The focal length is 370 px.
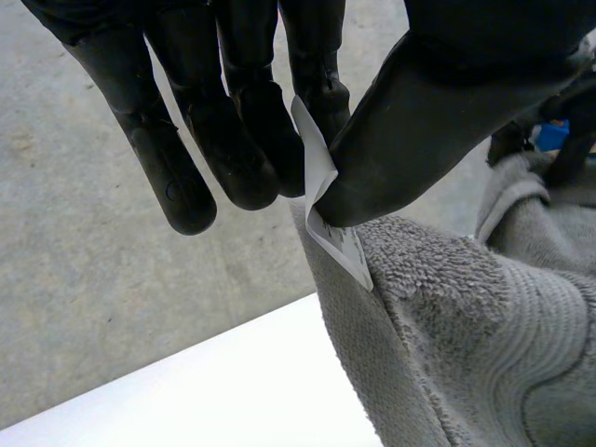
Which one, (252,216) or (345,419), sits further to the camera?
(252,216)

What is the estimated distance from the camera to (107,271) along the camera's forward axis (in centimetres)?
61.5

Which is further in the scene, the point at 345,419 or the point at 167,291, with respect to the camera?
the point at 167,291

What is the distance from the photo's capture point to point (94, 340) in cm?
60.0

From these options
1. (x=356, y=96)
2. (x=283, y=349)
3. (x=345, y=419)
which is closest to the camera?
(x=345, y=419)

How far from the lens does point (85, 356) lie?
592 millimetres

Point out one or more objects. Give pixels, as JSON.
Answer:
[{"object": "white care label", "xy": [347, 254]}]

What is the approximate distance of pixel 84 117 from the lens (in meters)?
0.604

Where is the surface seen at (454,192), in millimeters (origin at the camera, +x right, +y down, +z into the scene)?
(461, -102, 1077)

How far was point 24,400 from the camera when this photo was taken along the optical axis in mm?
550

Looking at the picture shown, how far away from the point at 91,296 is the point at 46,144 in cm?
25.5

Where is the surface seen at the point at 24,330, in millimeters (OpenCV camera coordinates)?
(-419, 158, 553)

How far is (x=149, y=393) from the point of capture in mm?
537

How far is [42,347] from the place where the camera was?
0.564 m

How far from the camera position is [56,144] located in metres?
0.584

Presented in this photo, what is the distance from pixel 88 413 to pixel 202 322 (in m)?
0.228

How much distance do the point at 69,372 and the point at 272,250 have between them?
410mm

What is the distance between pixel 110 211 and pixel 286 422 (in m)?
0.442
